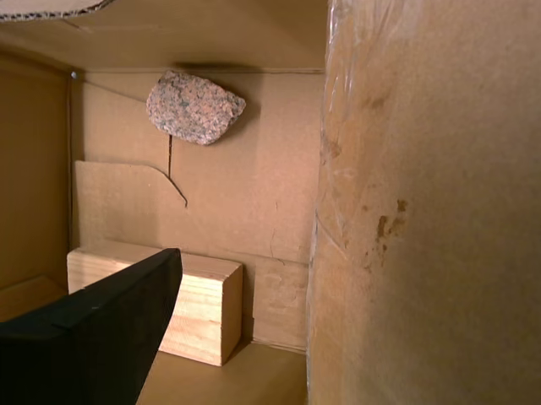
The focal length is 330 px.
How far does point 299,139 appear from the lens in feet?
0.704

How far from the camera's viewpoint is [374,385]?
0.270 ft

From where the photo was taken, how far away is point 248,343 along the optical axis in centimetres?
24.0

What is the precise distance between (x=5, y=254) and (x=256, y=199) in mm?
182

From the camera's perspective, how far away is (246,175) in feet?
0.744

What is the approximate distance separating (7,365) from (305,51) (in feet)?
0.572

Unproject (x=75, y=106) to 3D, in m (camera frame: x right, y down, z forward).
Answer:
(-0.162, -0.079, 0.258)

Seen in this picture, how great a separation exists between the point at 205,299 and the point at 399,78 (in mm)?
175

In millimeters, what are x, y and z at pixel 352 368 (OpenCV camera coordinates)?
(21, 46, 92)

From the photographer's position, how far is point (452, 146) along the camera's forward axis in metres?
0.061

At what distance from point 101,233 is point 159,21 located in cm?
17.9

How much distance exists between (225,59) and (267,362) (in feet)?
0.657

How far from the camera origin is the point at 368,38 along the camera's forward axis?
85 millimetres

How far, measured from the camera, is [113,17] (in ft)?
0.482

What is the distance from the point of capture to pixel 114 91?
24.7 centimetres

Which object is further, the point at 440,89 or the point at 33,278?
the point at 33,278

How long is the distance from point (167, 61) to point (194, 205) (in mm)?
99

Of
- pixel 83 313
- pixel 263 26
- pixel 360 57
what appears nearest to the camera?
pixel 83 313

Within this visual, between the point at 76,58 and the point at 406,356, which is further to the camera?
the point at 76,58

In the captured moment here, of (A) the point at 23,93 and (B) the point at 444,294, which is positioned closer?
(B) the point at 444,294

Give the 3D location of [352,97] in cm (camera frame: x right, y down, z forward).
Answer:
(2.1, -3.1, 9.2)

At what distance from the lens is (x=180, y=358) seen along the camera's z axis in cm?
21.9

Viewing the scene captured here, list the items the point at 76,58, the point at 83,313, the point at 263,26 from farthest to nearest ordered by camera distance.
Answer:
the point at 76,58 → the point at 263,26 → the point at 83,313
